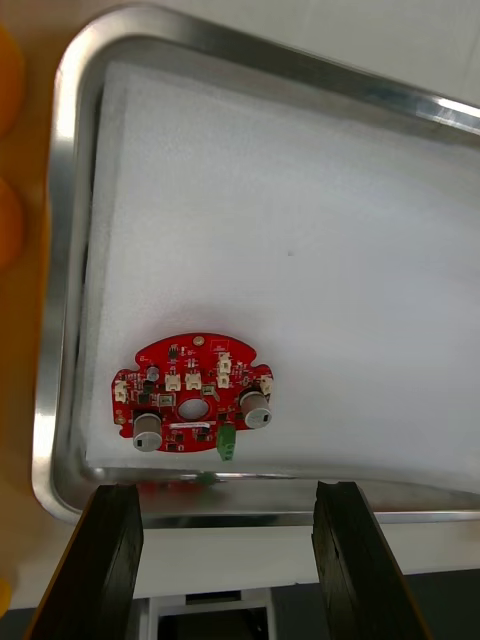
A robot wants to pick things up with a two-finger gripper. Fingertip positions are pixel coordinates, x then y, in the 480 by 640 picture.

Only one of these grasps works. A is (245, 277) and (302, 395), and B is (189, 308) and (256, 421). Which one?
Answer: B

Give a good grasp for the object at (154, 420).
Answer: [[200, 454], [293, 370]]

